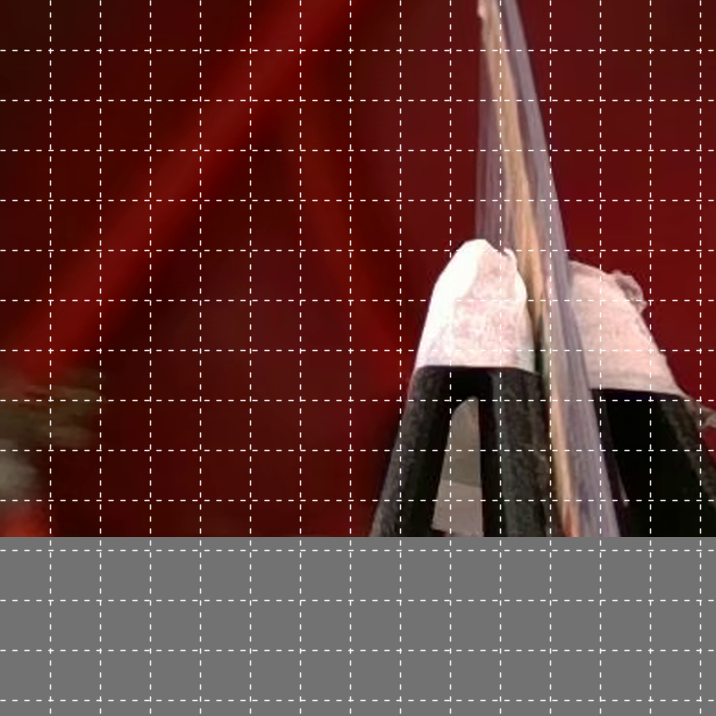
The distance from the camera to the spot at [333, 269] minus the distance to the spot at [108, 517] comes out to -8 cm.
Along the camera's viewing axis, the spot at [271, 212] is 40 cm out.
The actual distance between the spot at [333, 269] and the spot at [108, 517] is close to 16 cm.
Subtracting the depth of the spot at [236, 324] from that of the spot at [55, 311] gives -6 cm.
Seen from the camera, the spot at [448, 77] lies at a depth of 37 cm.
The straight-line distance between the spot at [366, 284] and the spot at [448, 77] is 7 cm.
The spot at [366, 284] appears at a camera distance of 40 cm.
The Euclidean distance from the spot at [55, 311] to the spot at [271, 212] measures 8 cm.
